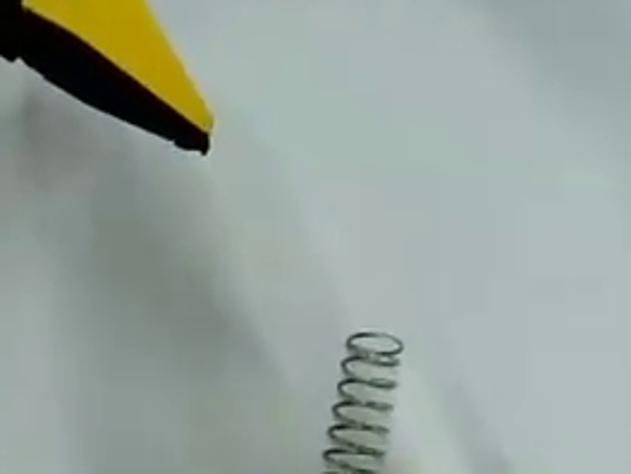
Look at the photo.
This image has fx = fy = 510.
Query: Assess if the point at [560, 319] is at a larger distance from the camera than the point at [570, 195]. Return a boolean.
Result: false
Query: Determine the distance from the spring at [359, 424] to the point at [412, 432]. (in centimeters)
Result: They're about 1.5 cm apart.
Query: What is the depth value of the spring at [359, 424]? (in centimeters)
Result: Maybe 13.1 cm.
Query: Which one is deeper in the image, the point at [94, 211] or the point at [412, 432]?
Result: The point at [94, 211], by depth.
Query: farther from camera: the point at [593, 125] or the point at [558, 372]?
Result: That would be the point at [593, 125].
